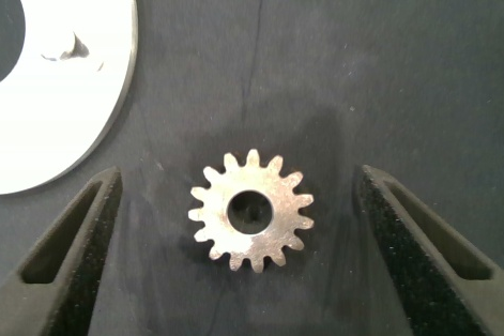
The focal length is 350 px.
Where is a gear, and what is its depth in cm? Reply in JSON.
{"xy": [252, 185], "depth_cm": 12.6}
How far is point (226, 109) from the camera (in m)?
0.138
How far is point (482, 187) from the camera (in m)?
0.127
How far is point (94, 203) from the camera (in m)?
0.104
